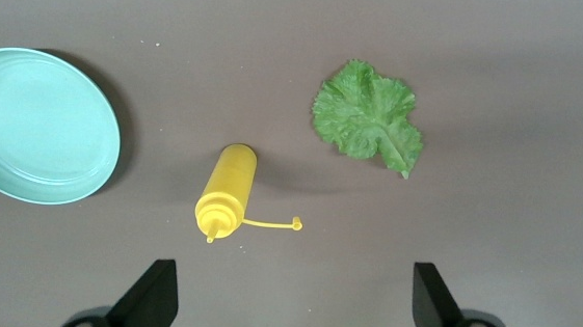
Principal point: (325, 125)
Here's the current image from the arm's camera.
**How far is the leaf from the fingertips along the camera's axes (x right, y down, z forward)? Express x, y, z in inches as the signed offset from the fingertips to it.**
(2.1, -3.2, 13.0)

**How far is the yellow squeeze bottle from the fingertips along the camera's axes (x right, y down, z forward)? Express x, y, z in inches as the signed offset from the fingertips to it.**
(-3.4, 0.5, 8.6)

